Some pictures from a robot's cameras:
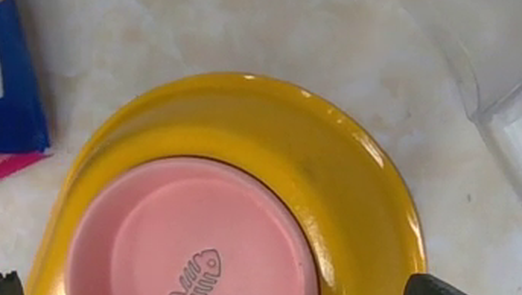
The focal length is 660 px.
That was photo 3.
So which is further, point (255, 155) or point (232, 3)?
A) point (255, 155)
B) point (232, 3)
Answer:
B
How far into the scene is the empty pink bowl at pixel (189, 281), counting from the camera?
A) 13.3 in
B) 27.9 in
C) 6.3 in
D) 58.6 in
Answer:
A
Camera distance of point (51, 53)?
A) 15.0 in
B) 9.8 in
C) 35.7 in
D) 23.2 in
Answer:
A
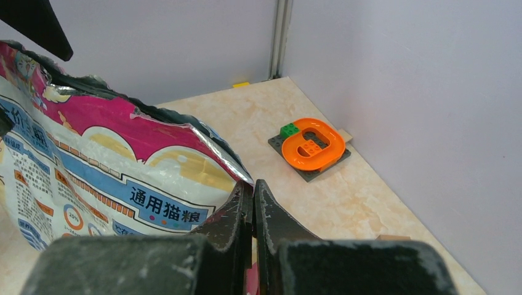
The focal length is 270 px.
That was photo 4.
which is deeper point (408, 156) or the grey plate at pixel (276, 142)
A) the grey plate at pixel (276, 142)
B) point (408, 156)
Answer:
A
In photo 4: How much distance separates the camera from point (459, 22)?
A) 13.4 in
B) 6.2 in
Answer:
A
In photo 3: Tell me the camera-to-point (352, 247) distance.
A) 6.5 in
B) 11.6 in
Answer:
B
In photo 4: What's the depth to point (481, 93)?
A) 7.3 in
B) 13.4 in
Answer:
B
